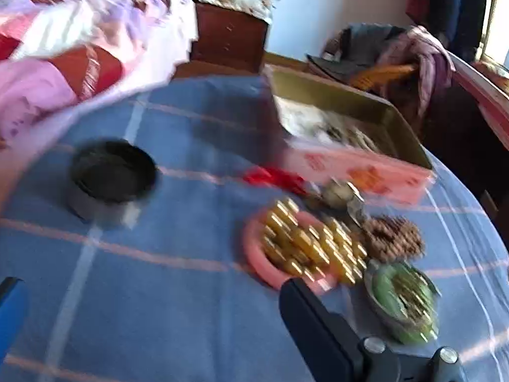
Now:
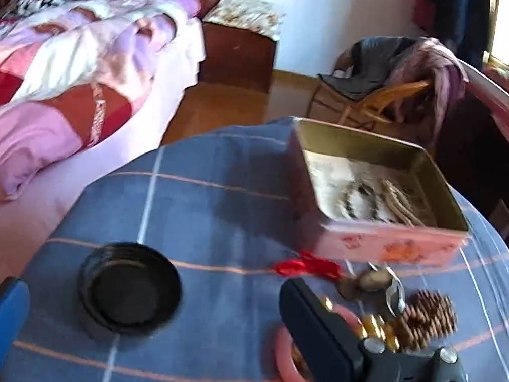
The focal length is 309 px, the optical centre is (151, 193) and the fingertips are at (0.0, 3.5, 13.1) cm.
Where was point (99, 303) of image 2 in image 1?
[86, 183]
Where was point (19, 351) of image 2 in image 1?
[8, 229]
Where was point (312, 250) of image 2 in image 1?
[277, 166]
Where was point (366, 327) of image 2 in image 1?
[330, 229]
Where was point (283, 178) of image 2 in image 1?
[254, 114]
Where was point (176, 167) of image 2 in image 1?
[159, 99]
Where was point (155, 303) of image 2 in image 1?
[134, 185]
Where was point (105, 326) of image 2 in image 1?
[88, 197]
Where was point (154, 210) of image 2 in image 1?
[138, 128]
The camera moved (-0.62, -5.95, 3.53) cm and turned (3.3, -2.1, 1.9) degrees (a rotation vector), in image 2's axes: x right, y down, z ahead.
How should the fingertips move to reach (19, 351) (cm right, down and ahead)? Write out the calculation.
In image 1: (8, 229)
Lens distortion: too large to triangulate
Depth ≈ 16.1 cm
Right of the camera ≈ -8.2 cm
Down from the camera ≈ 9.8 cm
Offset = (right, down, depth) - fingertips = (-8.2, 9.8, 16.1) - (0.0, 3.5, 13.1) = (-8.2, 6.3, 3.0) cm
Is that point where the fingertips would close? no
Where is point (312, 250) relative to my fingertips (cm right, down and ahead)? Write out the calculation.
In image 1: (277, 166)
Lens distortion: too large to triangulate
Depth ≈ 22.6 cm
Right of the camera ≈ 13.3 cm
Down from the camera ≈ 4.7 cm
Offset = (right, down, depth) - fingertips = (13.3, 4.7, 22.6) - (0.0, 3.5, 13.1) = (13.3, 1.2, 9.5) cm
Is that point where the fingertips would close? no
